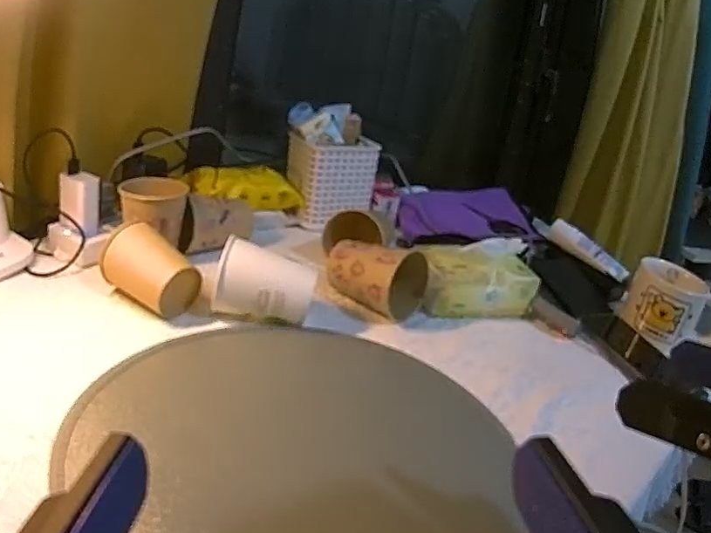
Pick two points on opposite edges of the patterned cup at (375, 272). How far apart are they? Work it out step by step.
Real size ≈ 6.3 cm
Edges: (368, 309), (381, 244)
Size in the image = √((381 − 368)² + (309 − 244)²) = 66 px
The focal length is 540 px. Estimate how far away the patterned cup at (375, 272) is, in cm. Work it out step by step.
Depth = focal length × real size / size in the image = 540 × 6.3 / 66 = 51.5 cm
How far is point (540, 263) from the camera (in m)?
0.63
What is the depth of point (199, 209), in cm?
55.2
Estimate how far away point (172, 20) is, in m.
0.53
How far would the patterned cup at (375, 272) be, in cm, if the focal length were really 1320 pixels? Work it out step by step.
Depth = focal length × real size / size in the image = 1320 × 6.3 / 66 = 126.0 cm
